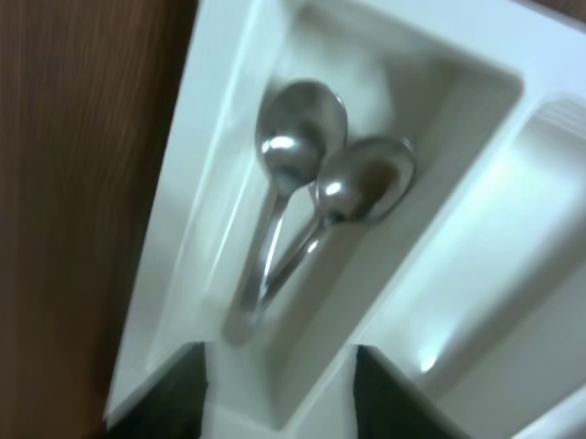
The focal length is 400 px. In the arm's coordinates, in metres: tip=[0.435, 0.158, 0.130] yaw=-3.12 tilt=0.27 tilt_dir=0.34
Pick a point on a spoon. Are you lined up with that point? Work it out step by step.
Spoon: pixel (366, 176)
Spot straight below the gripper: (339, 171)
Error right in the picture ≈ 0.013 m
Error up in the picture ≈ 0.001 m
Picture right, in the arm's axes = (cos(yaw), sin(yaw)) = (cos(-3.12), sin(-3.12)) = (-1.000, -0.022)
Picture up, in the arm's axes = (-sin(yaw), cos(yaw)) = (0.022, -1.000)
Move = error right × picture right + error up × picture up = 0.013 × (-1.000, -0.022) + 0.001 × (0.022, -1.000) = (-0.013, -0.001) m
Target = tip + move = (0.435, 0.158) + (-0.013, -0.001) = (0.422, 0.157) m
Distance to move = √((-0.013)² + (-0.001)²) = 0.013 m
Lined up (within 0.02 m)? 0.013 < 0.02, so yes
